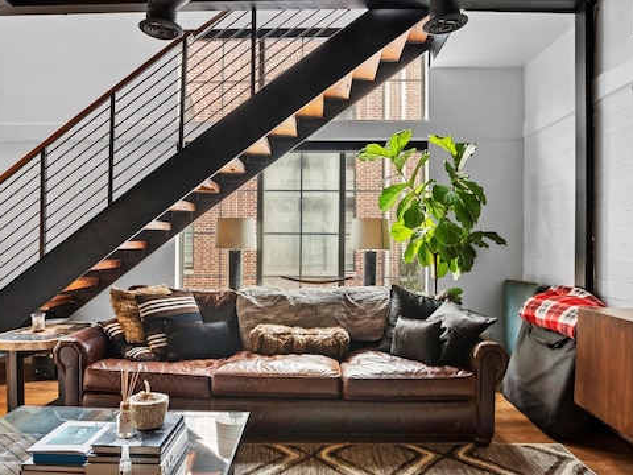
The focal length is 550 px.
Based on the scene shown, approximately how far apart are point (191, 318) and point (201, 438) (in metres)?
1.57

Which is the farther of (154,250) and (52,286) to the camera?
(154,250)

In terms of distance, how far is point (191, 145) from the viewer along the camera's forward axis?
3.90m

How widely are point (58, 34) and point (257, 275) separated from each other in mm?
3048

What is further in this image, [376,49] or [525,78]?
[525,78]

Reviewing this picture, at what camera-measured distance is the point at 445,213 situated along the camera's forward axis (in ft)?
14.6

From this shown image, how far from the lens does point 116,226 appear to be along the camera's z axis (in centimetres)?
392

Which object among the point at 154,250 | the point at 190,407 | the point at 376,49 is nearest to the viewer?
the point at 190,407

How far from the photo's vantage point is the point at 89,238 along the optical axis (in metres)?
3.93

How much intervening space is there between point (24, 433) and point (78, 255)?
183 cm

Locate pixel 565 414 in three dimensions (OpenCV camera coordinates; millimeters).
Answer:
(1525, 1089, 3448)

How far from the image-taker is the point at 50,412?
260 cm

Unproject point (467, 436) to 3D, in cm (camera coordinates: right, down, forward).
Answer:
(90, 118, 332)

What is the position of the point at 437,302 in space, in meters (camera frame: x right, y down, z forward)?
(0.86, 0.46, 3.96)

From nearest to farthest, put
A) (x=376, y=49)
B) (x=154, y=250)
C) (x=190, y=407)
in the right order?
(x=190, y=407) < (x=376, y=49) < (x=154, y=250)

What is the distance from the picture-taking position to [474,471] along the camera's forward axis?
9.67ft

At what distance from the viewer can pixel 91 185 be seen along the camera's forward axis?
16.9 feet

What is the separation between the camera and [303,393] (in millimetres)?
3286

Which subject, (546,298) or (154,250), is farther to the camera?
(154,250)

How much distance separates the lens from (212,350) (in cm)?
369

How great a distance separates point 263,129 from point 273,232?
168cm

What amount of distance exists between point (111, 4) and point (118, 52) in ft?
4.83

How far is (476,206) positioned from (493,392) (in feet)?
5.17
